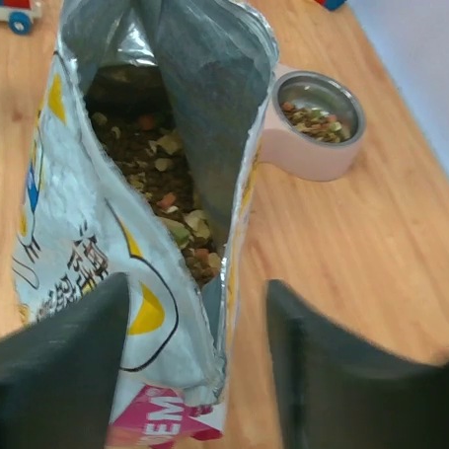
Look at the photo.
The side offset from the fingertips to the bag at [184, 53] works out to 1.2 cm to the left.
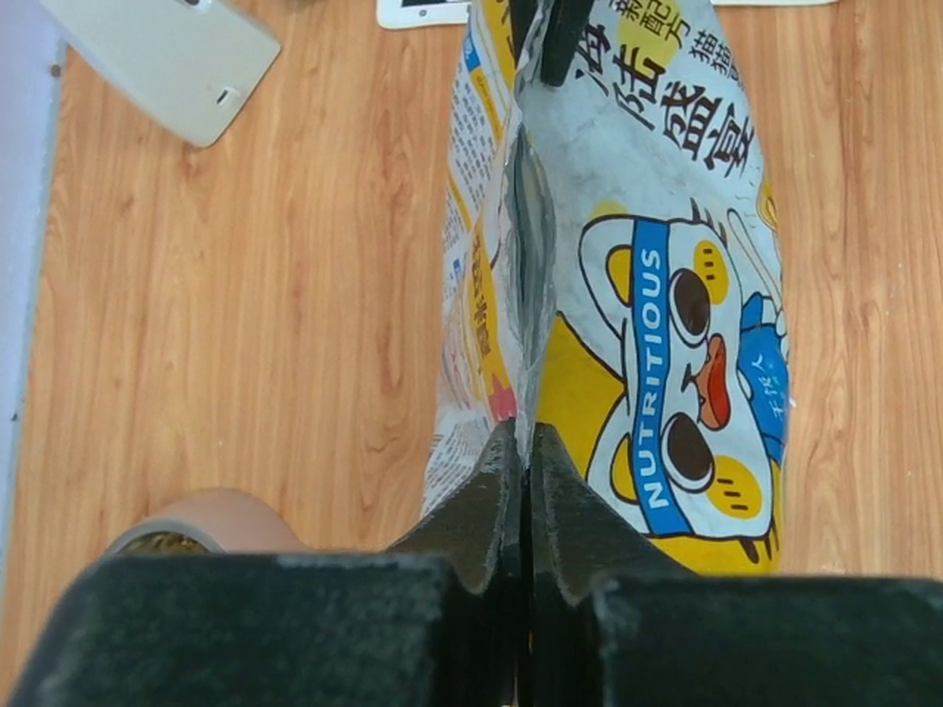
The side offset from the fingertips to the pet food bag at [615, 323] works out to 2.5 cm to the right.
